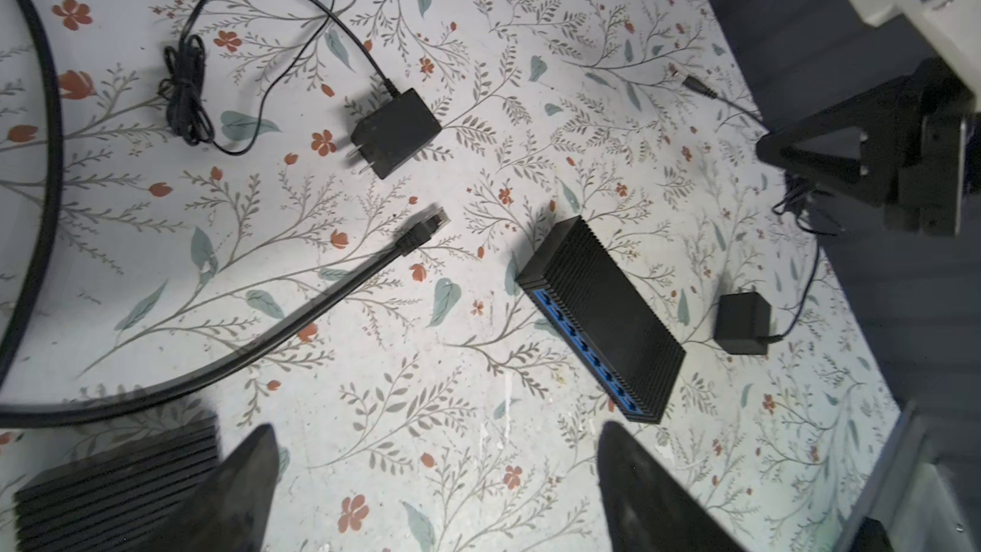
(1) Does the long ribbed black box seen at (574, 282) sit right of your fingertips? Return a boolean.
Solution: true
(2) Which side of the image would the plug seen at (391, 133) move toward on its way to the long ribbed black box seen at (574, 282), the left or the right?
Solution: right
